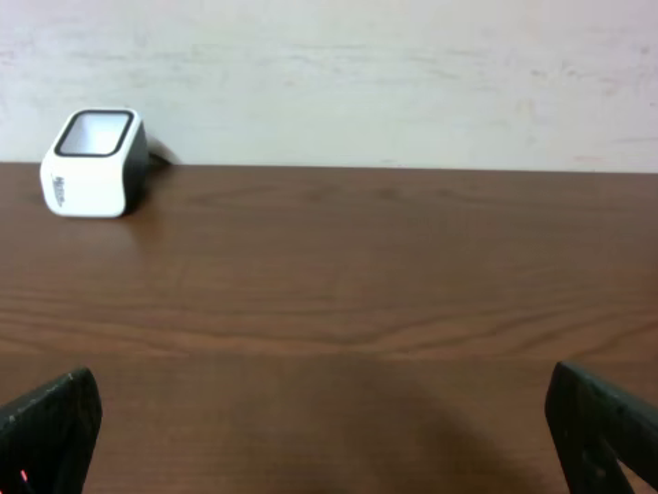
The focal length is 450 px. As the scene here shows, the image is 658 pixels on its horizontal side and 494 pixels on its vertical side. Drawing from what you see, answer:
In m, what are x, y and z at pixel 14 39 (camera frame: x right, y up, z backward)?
(-0.380, 0.251, -0.521)

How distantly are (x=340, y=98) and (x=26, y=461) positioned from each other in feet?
1.77

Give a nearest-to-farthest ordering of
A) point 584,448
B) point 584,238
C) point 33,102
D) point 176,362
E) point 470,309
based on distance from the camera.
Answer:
1. point 584,448
2. point 176,362
3. point 470,309
4. point 584,238
5. point 33,102

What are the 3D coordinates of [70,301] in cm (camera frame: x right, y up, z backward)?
(-21.6, -4.5, -36.4)

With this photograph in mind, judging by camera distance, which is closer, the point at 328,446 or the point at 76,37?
the point at 328,446

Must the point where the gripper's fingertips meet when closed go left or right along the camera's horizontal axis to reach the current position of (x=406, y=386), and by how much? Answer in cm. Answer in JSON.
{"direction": "right", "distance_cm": 5.5}

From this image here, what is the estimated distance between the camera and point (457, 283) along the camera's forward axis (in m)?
0.39

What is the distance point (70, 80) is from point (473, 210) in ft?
1.70

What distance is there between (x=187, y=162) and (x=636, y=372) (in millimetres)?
540

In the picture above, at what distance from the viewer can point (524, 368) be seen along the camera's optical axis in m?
0.32

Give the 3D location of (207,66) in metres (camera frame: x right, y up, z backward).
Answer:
(-0.148, 0.220, -0.537)

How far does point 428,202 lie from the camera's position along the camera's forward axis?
20.48 inches

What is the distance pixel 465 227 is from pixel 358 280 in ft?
0.50

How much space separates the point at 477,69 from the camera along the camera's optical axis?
1.770ft

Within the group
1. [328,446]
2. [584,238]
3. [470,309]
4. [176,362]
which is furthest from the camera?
[584,238]

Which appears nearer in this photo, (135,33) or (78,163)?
(78,163)

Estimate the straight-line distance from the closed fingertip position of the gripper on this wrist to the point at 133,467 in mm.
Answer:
208

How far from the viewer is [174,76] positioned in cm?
54.3

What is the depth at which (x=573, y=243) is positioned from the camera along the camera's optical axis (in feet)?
1.49

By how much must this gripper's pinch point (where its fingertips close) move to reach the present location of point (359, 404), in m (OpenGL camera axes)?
(0.023, -0.067, -0.193)

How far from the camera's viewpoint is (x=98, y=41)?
52.3 cm

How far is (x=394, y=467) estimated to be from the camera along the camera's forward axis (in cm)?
25.2

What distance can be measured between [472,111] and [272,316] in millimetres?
384

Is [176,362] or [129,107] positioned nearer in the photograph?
[176,362]

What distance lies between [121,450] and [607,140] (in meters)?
0.64

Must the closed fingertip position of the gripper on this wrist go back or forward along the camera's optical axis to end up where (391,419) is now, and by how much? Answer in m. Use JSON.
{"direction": "forward", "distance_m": 0.184}

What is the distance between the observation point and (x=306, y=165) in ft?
1.98
